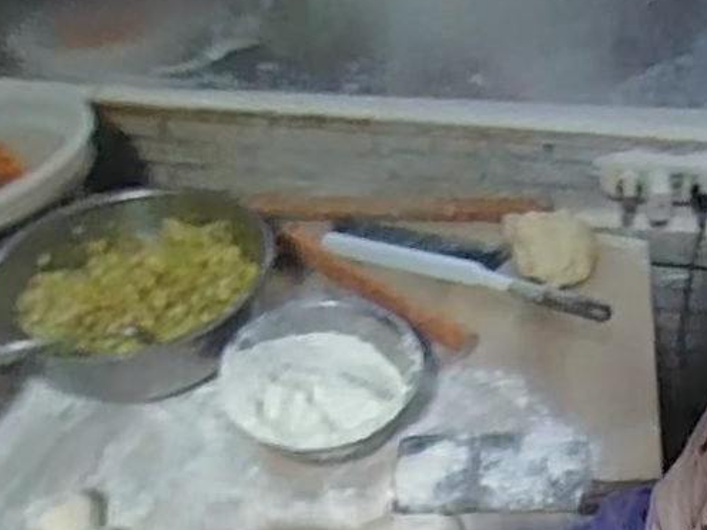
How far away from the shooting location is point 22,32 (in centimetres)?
119.3

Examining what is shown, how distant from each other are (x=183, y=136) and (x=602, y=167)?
544mm

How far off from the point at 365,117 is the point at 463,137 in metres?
0.126

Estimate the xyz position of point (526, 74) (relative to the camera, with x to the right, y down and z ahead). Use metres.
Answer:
(0.218, -0.238, 1.040)

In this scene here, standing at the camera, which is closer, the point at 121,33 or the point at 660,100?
the point at 660,100

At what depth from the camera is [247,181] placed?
44.58 inches

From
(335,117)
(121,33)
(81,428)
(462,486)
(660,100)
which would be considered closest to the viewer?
(462,486)

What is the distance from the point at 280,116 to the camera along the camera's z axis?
3.580ft

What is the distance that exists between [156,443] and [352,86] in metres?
0.484

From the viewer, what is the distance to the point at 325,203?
3.555ft

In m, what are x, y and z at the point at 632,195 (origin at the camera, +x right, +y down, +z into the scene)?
(0.339, -0.084, 0.993)

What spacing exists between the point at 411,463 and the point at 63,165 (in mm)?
581

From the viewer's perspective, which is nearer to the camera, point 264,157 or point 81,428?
point 81,428

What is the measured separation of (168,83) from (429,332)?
477 mm

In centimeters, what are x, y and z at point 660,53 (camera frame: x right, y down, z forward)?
(35.4, -24.4, 93.8)

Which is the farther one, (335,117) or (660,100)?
(335,117)

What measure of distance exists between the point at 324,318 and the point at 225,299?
151 millimetres

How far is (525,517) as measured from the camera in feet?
2.317

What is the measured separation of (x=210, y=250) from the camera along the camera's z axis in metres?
0.974

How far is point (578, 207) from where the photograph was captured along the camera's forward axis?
1.049 meters

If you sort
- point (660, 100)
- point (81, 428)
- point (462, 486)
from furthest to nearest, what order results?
point (660, 100) → point (81, 428) → point (462, 486)

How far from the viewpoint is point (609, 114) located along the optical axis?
0.983 metres

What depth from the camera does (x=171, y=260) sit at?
97.4 cm
